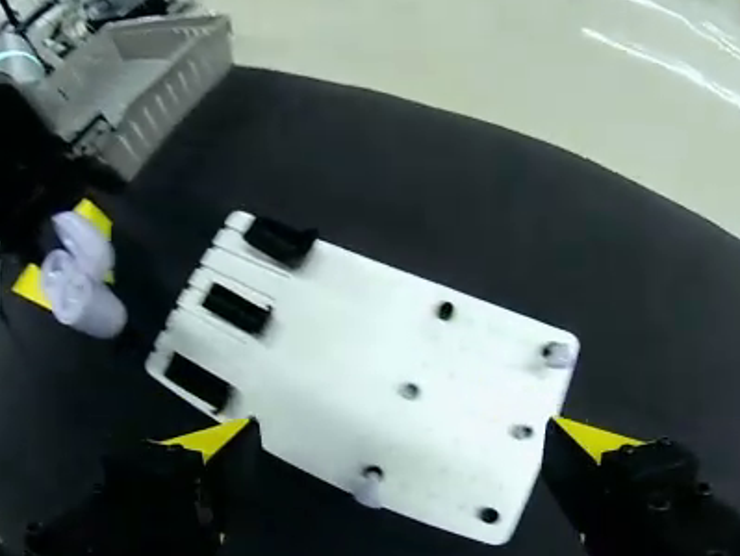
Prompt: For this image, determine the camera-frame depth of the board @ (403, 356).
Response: 0.262 meters

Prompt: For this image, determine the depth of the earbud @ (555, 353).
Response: 0.223 meters

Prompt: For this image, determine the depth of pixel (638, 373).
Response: 0.239 meters

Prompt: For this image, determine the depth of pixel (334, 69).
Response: 1.606 meters

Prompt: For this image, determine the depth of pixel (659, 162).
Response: 1.191 meters

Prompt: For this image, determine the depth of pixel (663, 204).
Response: 0.296 meters

